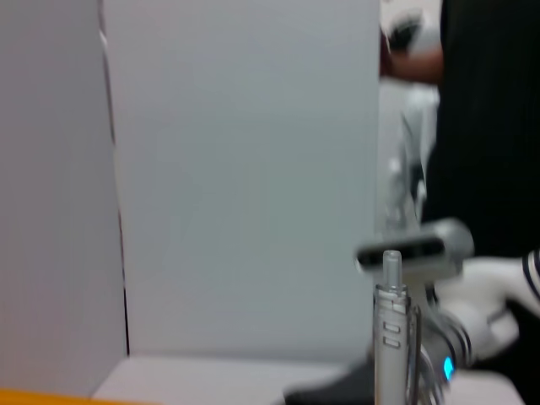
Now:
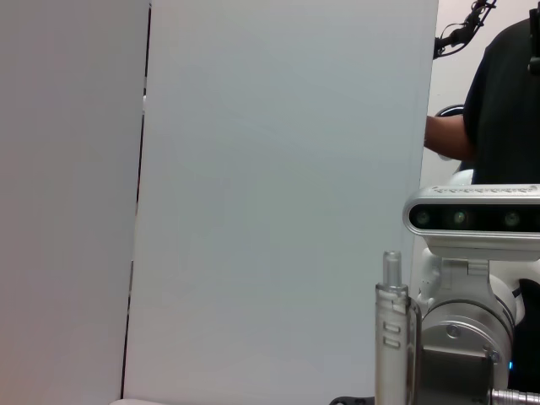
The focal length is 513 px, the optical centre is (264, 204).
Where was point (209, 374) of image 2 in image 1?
[195, 285]
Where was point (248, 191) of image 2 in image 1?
[200, 117]
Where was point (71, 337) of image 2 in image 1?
[65, 282]
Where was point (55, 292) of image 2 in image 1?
[41, 249]
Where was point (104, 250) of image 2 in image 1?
[74, 198]
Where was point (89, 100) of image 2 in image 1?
[26, 60]
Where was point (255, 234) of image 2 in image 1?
[214, 158]
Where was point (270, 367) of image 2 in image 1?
[247, 270]
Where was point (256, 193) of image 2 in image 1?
[208, 119]
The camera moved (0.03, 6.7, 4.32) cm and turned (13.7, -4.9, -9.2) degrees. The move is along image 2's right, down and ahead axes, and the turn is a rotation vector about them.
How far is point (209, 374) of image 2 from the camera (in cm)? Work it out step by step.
In image 1: (195, 285)
Lens distortion: small
Corrected for the turn = (195, 285) rotated by (-13.7, 4.9, 9.2) degrees = (213, 407)
Shift in y = 407 − 374 = 33 px
Pixels from centre = 407 − 204 = 203 px
Depth = (focal length × move down − pixels from centre × move ahead) / shift = (513 × 6.7 − 203 × 4.32) / 33 = (3437.1 − 876.96) / 33 = 2560.14 / 33 = 77.6 cm
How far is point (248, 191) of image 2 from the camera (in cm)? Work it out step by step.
In image 1: (200, 117)
Lens distortion: small
Corrected for the turn = (200, 117) rotated by (-13.7, 4.9, 9.2) degrees = (249, 235)
Shift in y = 235 − 191 = 44 px
Pixels from centre = 235 − 204 = 31 px
Depth = (focal length × move down − pixels from centre × move ahead) / shift = (513 × 6.7 − 31 × 4.32) / 44 = (3437.1 − 133.92) / 44 = 3303.18 / 44 = 75.1 cm
